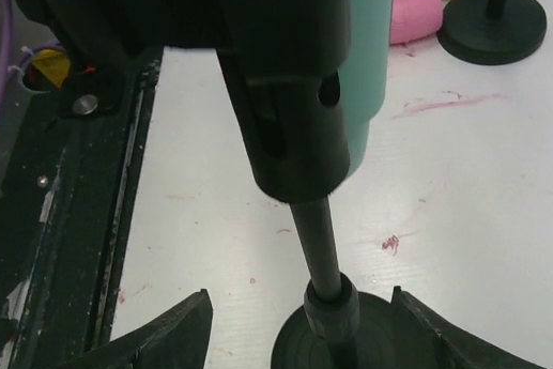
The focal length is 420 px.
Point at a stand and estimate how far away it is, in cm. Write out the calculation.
Location: (496, 26)
Opposite edges: (442, 26), (546, 26)
Span in the image = 546 - 442 = 104 px
Actual span ≈ 10.3 cm
Distance from the camera = focal length × actual span / span in the image = 420 × 10.3 / 104 = 41.6 cm
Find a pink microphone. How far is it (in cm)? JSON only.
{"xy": [417, 12], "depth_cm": 42.3}
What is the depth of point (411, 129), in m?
0.397
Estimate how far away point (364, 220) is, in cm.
35.8
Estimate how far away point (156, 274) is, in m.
0.359
